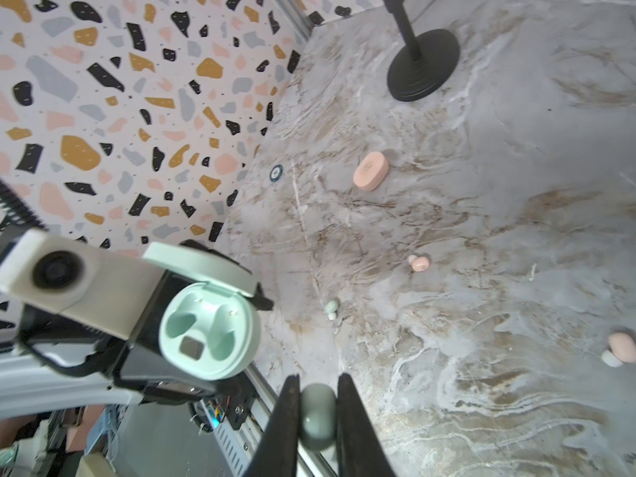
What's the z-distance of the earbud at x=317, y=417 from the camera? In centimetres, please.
8.1 cm
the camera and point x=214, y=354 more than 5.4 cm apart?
yes
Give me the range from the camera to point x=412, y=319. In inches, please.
13.2 in
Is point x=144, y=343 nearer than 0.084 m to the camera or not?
no
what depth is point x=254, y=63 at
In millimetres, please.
694 mm
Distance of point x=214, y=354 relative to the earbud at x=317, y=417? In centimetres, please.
7.0 cm
